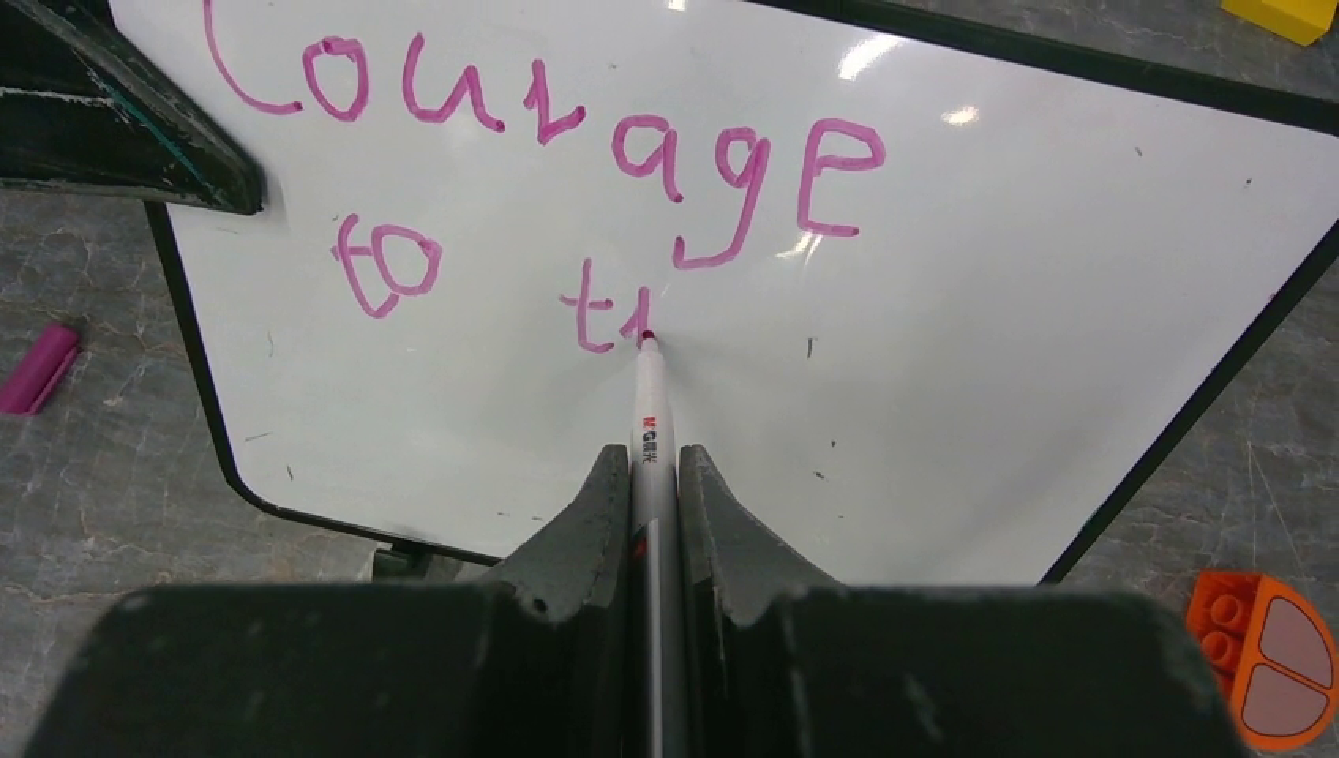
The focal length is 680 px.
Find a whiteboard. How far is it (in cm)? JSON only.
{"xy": [1025, 232], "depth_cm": 16.4}
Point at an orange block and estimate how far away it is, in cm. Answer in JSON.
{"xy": [1257, 627], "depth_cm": 26.2}
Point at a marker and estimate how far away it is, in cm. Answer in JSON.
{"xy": [657, 580], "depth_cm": 10.1}
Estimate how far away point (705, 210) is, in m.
0.17
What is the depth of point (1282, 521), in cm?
30.4
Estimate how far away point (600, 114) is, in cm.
16.1
